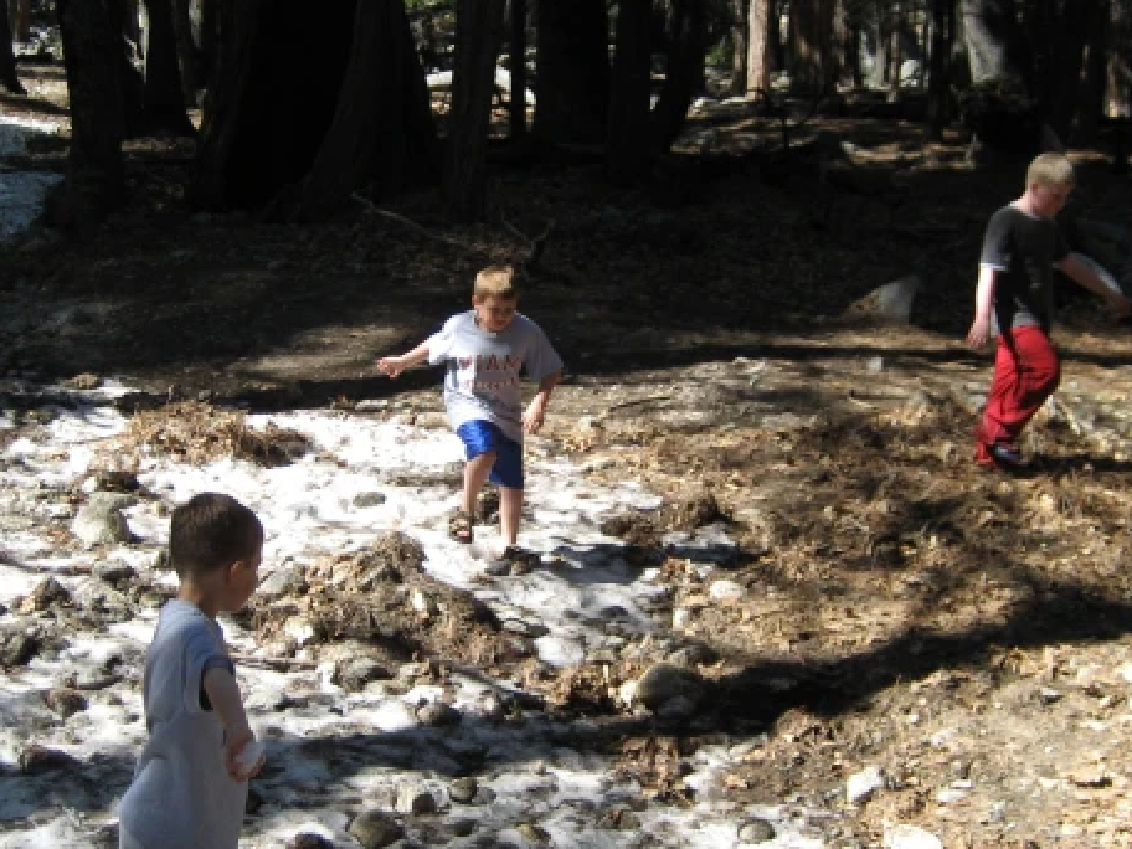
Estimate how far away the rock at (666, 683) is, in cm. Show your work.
Edge pixels: (619, 696), (699, 676)
Real span ≈ 31.3 cm
Apparent span = sqrt((699 - 619)^2 + (696 - 676)^2) = 82 px
Focal length ≈ 1600 px
Distance from the camera = focal length * real span / apparent span = 1600 * 31.3 / 82 = 610.7 cm
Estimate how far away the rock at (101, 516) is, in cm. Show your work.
Edge pixels: (70, 530), (130, 530)
Real span ≈ 27.8 cm
Apparent span = 130 - 70 = 60 px
Distance from the camera = focal length * real span / apparent span = 1600 * 27.8 / 60 = 741.3 cm
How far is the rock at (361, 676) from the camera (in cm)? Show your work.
Edge pixels: (332, 681), (384, 663)
Real span ≈ 21.2 cm
Apparent span = sqrt((384 - 332)^2 + (681 - 663)^2) = 55 px
Distance from the camera = focal length * real span / apparent span = 1600 * 21.2 / 55 = 616.7 cm
